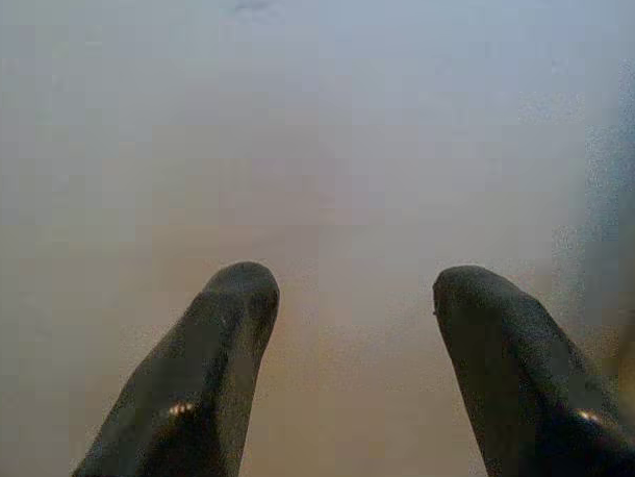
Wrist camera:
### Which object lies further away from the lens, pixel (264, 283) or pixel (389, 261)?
Pixel (389, 261)

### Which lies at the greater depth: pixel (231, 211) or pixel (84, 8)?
Pixel (231, 211)

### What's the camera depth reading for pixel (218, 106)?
11.1 inches

